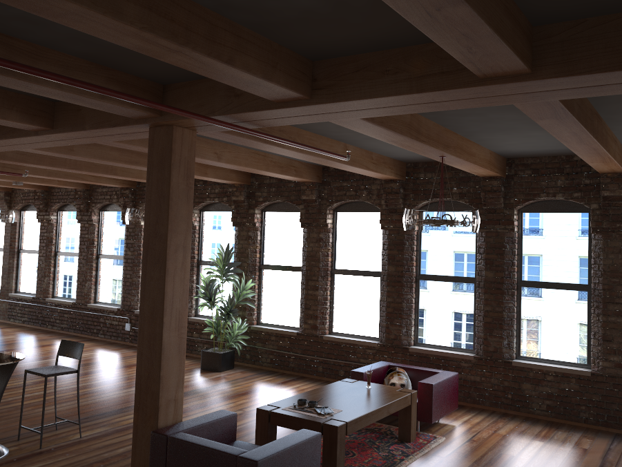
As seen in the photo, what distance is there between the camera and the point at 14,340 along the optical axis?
12222 millimetres

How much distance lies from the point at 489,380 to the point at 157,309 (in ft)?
16.8

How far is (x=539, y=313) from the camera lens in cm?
821

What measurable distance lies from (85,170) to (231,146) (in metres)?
2.94

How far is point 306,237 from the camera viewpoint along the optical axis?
10069 mm

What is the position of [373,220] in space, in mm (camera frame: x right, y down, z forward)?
(985, -213, 9611)

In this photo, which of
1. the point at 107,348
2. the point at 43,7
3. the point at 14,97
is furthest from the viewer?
the point at 107,348

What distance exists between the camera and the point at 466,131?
6.52 m

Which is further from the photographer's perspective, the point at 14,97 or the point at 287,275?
the point at 287,275

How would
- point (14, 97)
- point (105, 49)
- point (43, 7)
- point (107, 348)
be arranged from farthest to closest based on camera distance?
point (107, 348)
point (14, 97)
point (105, 49)
point (43, 7)

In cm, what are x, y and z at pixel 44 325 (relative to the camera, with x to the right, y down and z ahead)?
(-598, 205, 1376)

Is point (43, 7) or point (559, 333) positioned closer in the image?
point (43, 7)

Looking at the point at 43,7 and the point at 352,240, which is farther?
the point at 352,240

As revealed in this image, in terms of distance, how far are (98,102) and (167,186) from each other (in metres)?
0.90

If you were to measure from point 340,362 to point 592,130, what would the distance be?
18.5ft

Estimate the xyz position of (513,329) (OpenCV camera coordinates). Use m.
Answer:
(2.71, 1.29, 8.29)

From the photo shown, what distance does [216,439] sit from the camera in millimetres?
5315

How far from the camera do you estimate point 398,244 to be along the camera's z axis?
915cm

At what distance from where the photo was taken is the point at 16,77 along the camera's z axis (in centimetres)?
392

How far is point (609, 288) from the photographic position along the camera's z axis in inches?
300

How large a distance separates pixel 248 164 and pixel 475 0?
5936 millimetres

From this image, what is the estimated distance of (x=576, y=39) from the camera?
3276 millimetres

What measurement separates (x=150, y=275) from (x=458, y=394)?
5171mm
